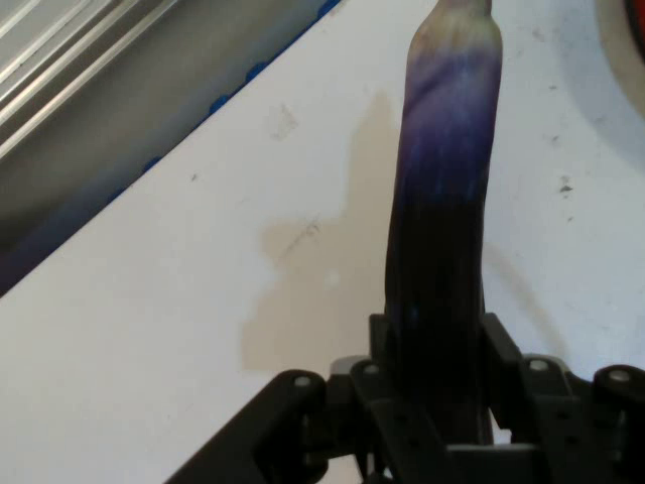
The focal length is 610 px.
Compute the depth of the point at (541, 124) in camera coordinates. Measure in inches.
14.4 inches
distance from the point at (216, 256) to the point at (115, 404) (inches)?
4.6 inches
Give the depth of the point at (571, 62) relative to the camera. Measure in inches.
14.5 inches
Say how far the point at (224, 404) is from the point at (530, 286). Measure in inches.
7.9 inches
